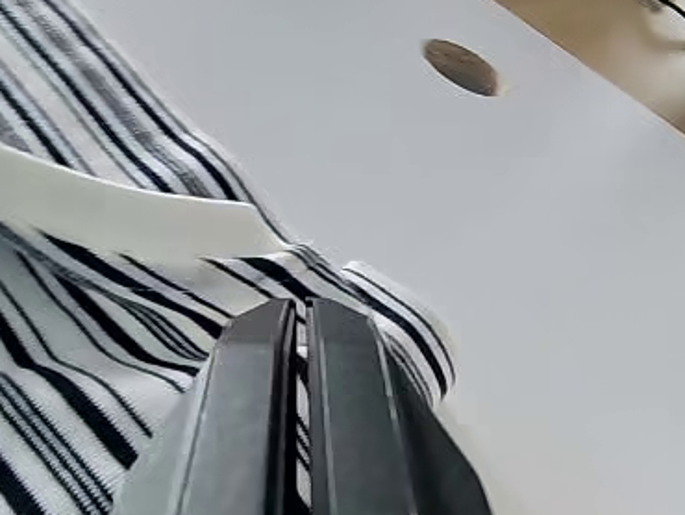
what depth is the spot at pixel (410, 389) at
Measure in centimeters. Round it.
Depth: 7 cm.

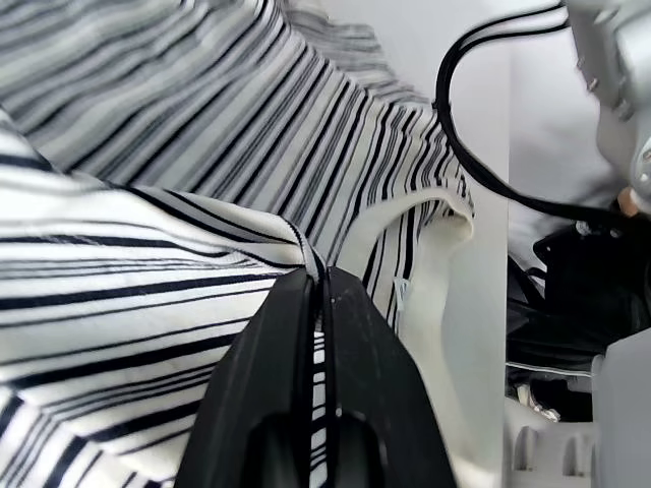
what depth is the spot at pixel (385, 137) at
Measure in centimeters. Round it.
Depth: 22 cm.

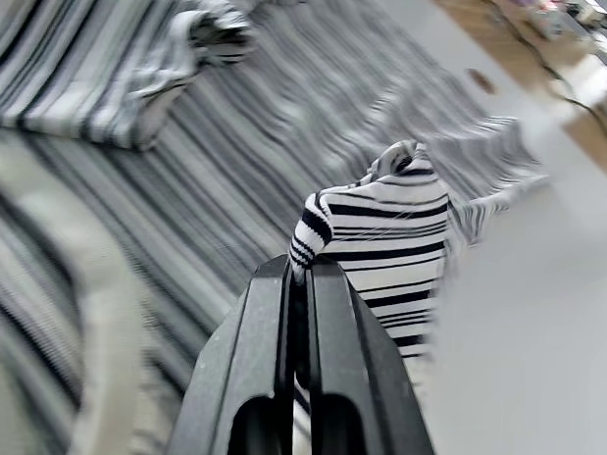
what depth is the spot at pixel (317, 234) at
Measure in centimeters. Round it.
Depth: 9 cm.

